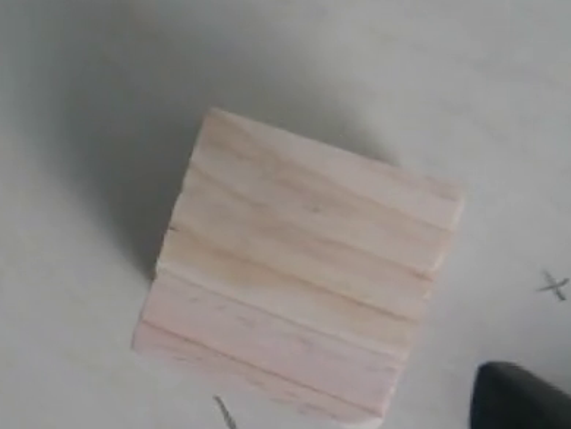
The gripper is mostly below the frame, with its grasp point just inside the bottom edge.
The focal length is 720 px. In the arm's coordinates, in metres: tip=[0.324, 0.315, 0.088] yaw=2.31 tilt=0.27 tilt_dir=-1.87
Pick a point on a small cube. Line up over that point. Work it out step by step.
Small cube: at (303, 246)
Where the gripper would land: (235, 345)
Error right in the picture ≈ 0.014 m
Error up in the picture ≈ 0.023 m
Picture right, in the arm's axes = (cos(yaw), sin(yaw)) = (cos(2.31), sin(2.31)) = (-0.674, 0.739)
Picture up, in the arm's axes = (-sin(yaw), cos(yaw)) = (-0.739, -0.674)
Move = error right · picture right + error up · picture up = 0.014 · (-0.674, 0.739) + 0.023 · (-0.739, -0.674) = (-0.026, -0.005) m
Target = tip + move = (0.324, 0.315) + (-0.026, -0.005) = (0.298, 0.310) m
Distance to move = √((-0.026)² + (-0.005)²) = 0.026 m
Lined up already (within 0.02 m)? 0.026 ≥ 0.02, so no
